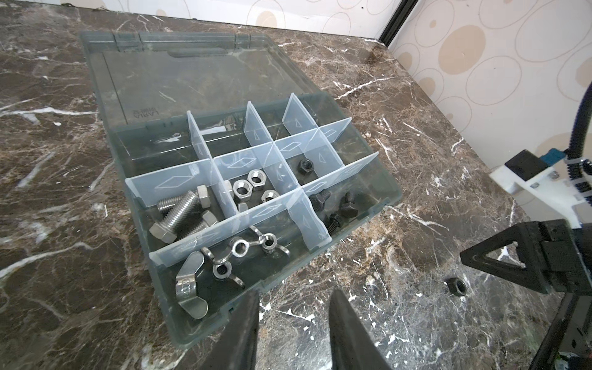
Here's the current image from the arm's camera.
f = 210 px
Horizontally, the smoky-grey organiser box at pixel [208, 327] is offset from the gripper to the left.
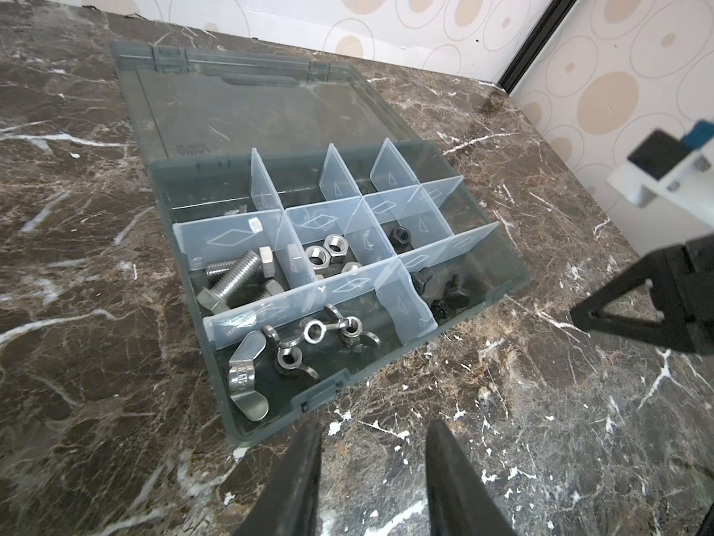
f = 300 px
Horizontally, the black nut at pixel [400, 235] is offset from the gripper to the right.
